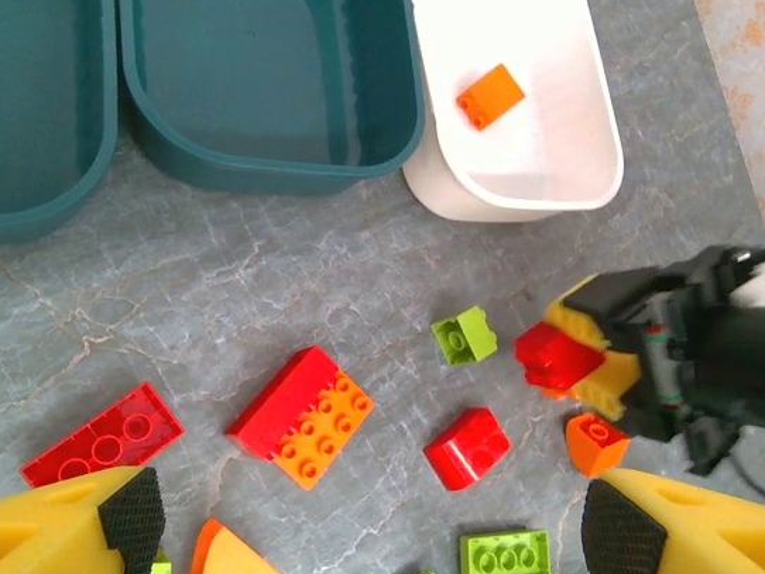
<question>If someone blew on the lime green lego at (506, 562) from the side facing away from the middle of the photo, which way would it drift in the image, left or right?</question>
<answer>left</answer>
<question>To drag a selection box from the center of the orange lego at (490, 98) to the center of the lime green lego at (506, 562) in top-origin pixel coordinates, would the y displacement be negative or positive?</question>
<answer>positive</answer>
